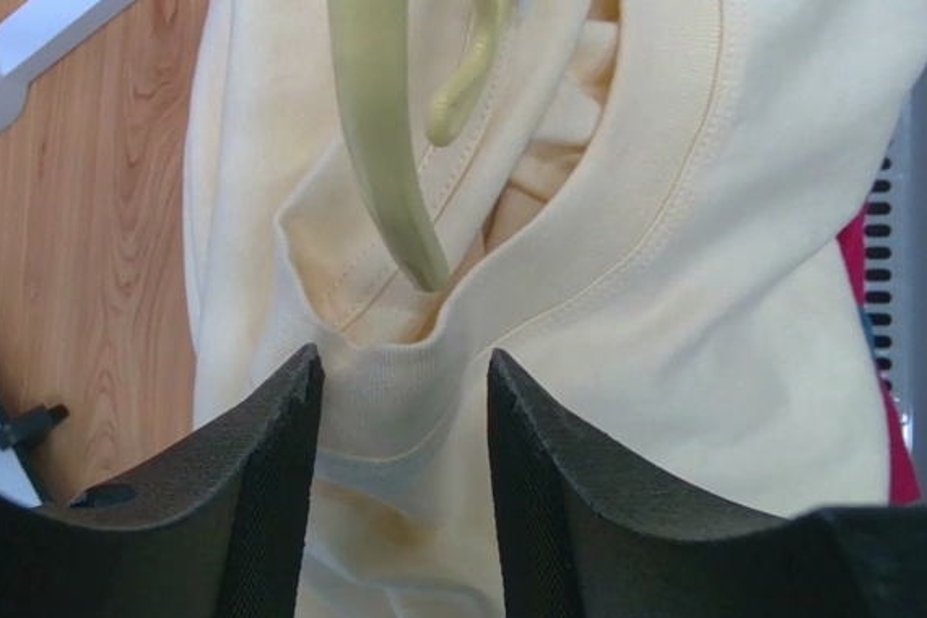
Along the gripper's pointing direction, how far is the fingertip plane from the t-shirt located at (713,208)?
Roughly 4.0 cm.
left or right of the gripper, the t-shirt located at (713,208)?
Right.
